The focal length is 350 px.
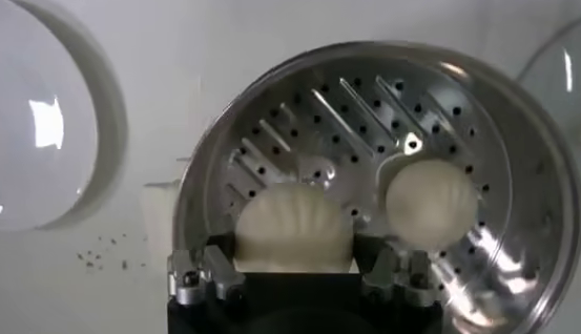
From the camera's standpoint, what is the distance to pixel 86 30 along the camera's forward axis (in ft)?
1.378

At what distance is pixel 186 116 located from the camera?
1.489ft

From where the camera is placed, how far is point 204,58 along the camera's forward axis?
0.432 m

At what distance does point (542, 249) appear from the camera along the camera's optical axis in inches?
11.18

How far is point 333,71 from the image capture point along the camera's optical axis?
28.7cm

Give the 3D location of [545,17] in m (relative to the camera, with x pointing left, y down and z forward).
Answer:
(-0.302, -0.177, 0.419)

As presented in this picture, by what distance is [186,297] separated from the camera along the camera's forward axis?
0.467ft

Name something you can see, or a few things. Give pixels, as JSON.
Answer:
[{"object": "steamed baozi", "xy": [291, 227]}]

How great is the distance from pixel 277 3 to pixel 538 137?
306 mm

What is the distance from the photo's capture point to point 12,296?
1.773ft

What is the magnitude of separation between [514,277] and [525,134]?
0.408 feet

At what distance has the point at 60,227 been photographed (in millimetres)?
503

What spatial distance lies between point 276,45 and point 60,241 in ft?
1.408

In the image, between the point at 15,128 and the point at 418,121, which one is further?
the point at 15,128

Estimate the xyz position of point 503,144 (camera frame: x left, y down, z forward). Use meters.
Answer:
(-0.182, -0.019, 0.302)

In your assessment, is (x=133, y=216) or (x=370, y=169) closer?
(x=370, y=169)

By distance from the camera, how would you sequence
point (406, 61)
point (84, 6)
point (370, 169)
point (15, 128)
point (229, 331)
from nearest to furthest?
point (229, 331) → point (406, 61) → point (370, 169) → point (84, 6) → point (15, 128)

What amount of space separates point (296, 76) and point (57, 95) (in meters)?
0.342
